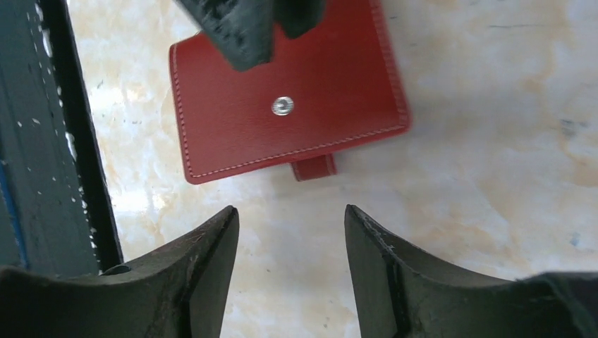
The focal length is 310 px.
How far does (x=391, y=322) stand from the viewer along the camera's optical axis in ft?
0.272

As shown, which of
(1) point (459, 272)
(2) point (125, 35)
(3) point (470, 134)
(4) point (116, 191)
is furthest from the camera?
(4) point (116, 191)

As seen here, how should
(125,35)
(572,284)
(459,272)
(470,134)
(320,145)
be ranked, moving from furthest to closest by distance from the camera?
1. (125,35)
2. (470,134)
3. (320,145)
4. (459,272)
5. (572,284)

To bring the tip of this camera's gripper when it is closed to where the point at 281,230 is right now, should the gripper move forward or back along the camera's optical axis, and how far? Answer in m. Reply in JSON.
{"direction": "forward", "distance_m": 0.036}

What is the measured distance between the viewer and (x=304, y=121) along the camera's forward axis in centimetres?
13.4

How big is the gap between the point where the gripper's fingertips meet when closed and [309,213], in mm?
32

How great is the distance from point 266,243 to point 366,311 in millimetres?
90

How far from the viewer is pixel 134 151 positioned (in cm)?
19.3

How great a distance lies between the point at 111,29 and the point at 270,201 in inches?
5.47

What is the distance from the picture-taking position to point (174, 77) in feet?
0.492

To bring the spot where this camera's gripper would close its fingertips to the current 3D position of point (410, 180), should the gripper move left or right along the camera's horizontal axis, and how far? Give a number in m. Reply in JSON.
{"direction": "right", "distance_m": 0.064}

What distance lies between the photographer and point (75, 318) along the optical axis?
4.5 cm

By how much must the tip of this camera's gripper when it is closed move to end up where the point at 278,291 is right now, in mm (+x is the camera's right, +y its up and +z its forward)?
(-9, -56, 45)

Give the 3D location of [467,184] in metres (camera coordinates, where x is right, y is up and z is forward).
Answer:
(0.088, -0.007, 0.158)

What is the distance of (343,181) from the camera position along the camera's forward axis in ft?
0.560

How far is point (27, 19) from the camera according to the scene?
0.186 meters

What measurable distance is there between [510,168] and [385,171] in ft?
0.202

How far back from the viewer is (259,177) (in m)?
0.180

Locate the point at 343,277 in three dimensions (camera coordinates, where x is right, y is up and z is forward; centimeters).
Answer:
(2.6, -6.4, 18.3)

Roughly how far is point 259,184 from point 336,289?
80mm

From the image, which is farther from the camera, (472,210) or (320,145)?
(472,210)

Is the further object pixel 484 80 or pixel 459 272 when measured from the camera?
pixel 484 80

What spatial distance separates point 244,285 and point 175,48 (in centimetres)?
14.6

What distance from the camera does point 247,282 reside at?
19.7 cm

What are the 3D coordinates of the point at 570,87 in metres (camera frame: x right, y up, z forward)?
(0.126, 0.039, 0.140)

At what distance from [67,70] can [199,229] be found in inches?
6.38
